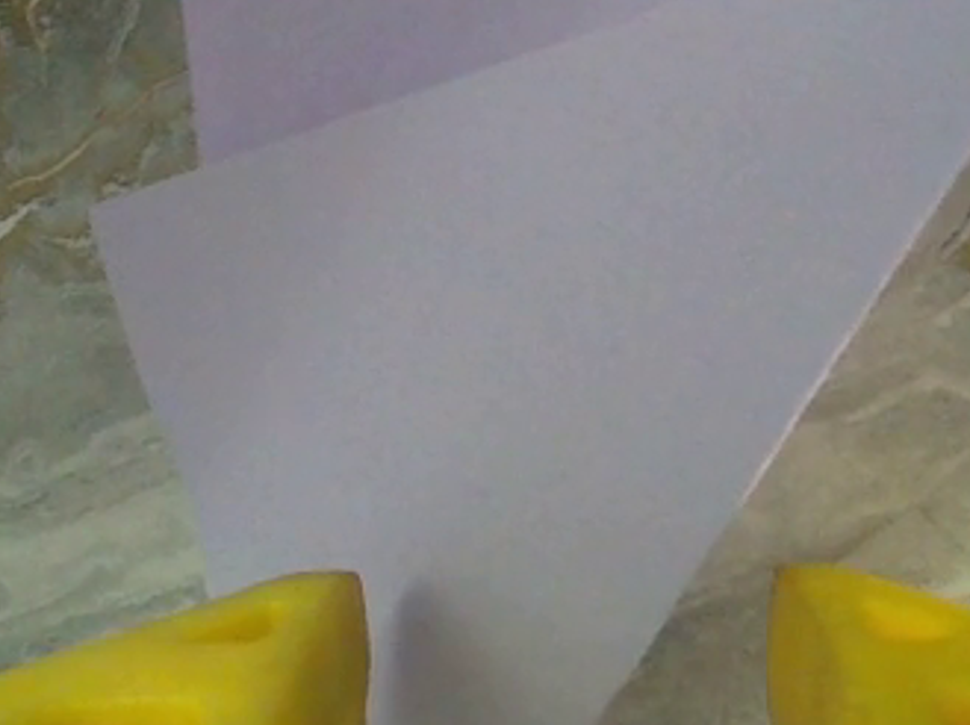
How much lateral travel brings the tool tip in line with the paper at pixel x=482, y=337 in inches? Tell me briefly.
Something like 0.3 inches left.
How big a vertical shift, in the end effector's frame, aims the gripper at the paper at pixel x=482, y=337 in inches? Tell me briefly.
About 0.3 inches up.
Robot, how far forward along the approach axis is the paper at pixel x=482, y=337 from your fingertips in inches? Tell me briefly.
Looks like 1.3 inches.
